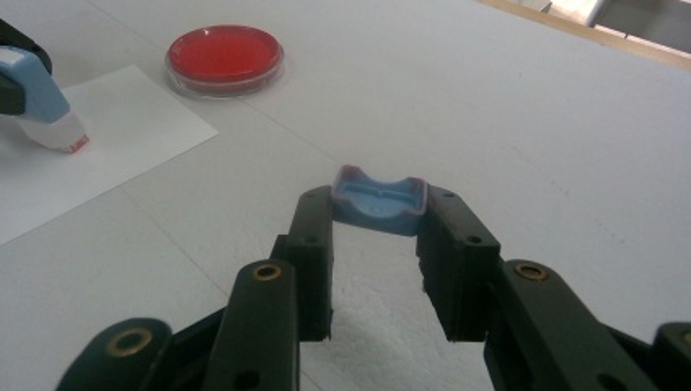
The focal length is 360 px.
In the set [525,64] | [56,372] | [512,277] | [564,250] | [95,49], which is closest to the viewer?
[512,277]

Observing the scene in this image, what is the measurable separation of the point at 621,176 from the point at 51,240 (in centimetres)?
30.2

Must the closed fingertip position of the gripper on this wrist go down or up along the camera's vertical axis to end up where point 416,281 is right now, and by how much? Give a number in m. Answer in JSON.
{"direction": "down", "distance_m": 0.031}

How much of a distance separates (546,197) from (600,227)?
0.095ft

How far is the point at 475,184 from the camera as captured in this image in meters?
0.197

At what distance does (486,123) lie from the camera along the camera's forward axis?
0.775 feet

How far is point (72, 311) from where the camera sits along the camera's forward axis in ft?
0.443

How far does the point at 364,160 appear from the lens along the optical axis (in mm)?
203

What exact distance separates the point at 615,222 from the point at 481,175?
0.235 ft

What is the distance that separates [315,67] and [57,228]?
0.619 ft

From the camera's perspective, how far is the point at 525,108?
25.1cm

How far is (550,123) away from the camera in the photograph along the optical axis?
0.241 metres

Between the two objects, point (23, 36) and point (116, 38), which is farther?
point (116, 38)

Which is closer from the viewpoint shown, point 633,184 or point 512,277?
point 512,277

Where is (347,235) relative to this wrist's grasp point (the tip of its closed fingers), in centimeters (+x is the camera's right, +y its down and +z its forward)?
(-0.7, 1.3, 5.6)

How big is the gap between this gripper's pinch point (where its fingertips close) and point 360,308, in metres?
0.052

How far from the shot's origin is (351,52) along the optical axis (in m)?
0.286

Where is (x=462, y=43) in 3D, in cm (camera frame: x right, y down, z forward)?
(10.4, -13.4, 31.2)

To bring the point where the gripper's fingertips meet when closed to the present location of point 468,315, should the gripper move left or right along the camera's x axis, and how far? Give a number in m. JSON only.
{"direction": "right", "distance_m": 0.017}

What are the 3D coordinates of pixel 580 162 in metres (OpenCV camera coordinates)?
(0.145, -0.020, 0.216)

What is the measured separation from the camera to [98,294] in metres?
0.141

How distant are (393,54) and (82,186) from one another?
23.3 centimetres

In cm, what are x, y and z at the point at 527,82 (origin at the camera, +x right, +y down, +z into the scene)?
(14.2, -8.8, 27.5)

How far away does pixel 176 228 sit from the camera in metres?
0.164

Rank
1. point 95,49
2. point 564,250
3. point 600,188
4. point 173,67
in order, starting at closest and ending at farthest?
point 564,250 → point 600,188 → point 173,67 → point 95,49

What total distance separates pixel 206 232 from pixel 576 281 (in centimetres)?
17.1

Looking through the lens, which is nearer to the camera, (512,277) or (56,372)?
(512,277)
